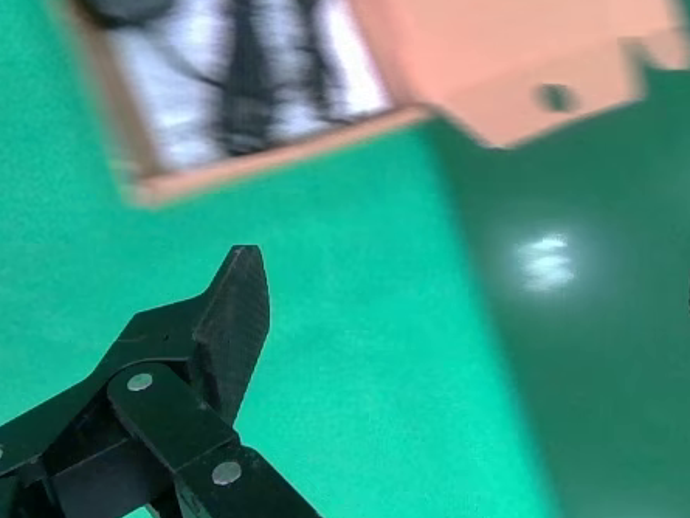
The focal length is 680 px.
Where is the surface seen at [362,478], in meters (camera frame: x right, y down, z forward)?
(0.012, 0.139, 0.439)

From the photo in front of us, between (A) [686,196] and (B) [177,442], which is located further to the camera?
(A) [686,196]

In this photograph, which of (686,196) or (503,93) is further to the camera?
(686,196)

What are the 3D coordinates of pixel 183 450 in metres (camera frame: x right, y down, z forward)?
(-0.020, 0.024, 0.091)

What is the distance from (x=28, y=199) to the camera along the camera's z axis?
1.287 ft

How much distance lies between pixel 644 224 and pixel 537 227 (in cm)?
11.0

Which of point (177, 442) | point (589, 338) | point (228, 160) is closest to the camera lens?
point (177, 442)

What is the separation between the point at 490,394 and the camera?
47.7 cm

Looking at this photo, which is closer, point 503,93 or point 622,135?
point 503,93

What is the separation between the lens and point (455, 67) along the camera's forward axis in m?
0.417

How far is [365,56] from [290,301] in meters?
0.171

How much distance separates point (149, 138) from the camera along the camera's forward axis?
411mm

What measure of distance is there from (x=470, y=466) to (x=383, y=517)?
0.228 ft

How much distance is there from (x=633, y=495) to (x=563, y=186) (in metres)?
0.248

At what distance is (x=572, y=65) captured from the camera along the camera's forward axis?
1.465 ft

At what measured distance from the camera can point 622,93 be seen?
18.07 inches

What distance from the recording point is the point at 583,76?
44.9 cm

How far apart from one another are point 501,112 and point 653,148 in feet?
0.674

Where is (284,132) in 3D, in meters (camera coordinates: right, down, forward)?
(-0.037, -0.081, 0.437)

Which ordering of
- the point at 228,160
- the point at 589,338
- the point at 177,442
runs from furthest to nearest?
the point at 589,338 → the point at 228,160 → the point at 177,442

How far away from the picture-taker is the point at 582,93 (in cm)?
44.7

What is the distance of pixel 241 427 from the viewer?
1.368ft

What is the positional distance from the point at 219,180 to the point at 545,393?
277 mm
